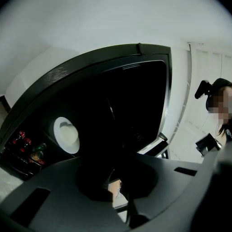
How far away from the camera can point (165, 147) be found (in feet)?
0.803

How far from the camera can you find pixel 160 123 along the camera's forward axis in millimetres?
216

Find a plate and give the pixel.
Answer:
(58, 134)

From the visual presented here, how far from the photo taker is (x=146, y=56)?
96 millimetres

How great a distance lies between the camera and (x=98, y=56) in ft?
0.250

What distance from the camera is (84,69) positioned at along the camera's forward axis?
80 millimetres

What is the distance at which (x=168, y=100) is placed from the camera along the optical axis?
164 millimetres

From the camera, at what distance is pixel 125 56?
3.43 inches

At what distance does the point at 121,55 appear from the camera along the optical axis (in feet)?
0.277

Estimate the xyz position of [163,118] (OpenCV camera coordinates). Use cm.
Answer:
(16.3, 1.0, 20.7)
